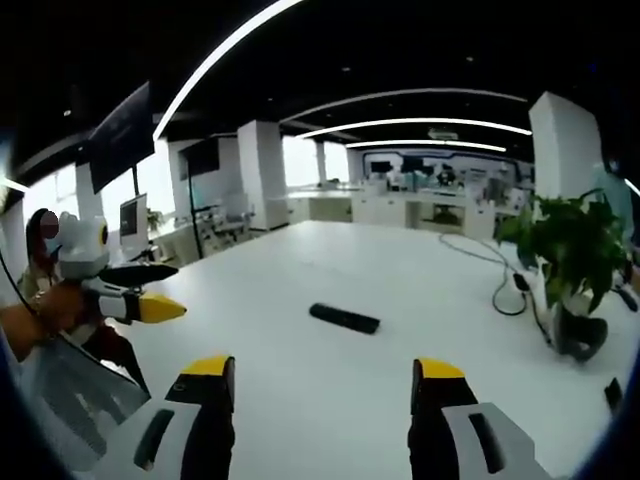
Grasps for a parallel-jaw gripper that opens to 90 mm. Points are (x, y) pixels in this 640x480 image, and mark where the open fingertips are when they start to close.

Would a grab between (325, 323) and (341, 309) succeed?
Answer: Yes

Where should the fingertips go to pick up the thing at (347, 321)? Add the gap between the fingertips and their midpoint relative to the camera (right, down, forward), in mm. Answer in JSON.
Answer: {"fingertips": [[328, 326], [347, 310]], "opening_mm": 67, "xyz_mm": [34, 125, 419]}

